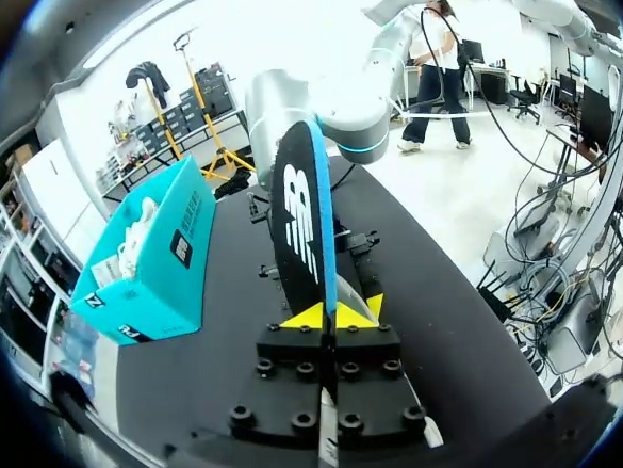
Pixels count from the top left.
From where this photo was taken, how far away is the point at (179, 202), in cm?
39.8 cm from the camera.
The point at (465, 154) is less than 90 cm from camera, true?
no
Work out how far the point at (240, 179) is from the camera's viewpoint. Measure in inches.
Roughly 90.5 in.
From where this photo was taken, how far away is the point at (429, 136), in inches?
Around 82.7 in.
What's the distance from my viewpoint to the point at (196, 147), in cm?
Approximately 265.7 cm.
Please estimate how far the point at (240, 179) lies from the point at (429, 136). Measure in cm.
Estimated: 216.9 cm.
